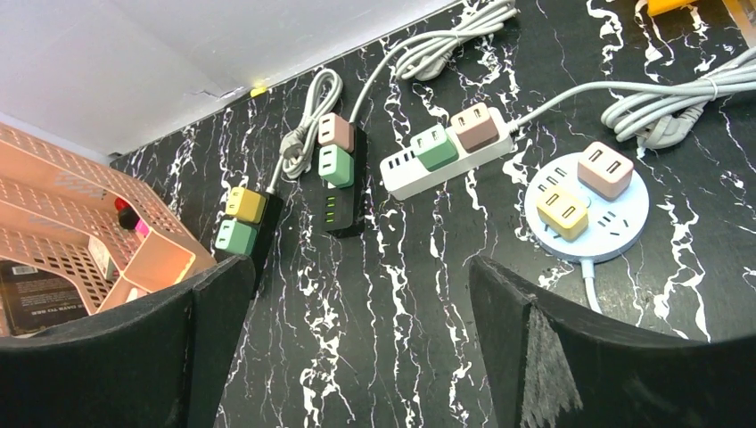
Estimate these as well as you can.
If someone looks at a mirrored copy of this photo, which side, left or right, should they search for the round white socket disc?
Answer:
left
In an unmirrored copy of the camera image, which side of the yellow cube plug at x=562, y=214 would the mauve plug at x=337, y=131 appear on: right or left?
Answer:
left
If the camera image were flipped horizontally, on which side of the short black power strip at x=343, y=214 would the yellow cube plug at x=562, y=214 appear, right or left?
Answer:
left
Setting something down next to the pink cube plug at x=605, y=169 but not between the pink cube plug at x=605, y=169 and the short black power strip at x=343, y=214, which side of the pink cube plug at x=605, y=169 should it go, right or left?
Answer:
right
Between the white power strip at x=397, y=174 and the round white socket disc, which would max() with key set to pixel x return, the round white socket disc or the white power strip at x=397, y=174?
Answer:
the round white socket disc
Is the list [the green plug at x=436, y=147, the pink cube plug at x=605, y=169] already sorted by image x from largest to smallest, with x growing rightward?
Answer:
no
